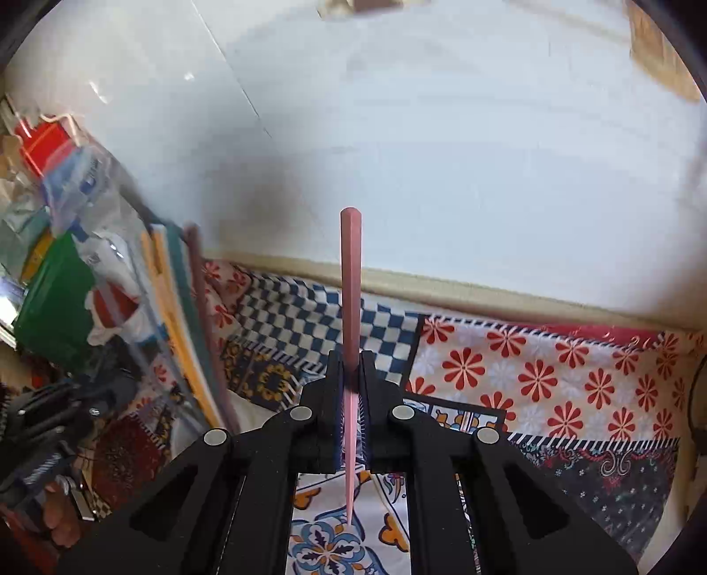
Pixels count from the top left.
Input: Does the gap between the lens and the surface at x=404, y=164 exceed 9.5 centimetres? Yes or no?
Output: Yes.
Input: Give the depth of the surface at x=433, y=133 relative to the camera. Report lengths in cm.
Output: That's 13.4 centimetres.
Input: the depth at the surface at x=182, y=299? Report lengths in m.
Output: Its depth is about 0.161 metres.
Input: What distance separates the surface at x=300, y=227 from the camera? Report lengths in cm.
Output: I'd estimate 24.5 centimetres.
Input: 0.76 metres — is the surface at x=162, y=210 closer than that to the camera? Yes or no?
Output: Yes.
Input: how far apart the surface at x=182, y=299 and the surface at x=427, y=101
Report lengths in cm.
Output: 19.6 centimetres or so.
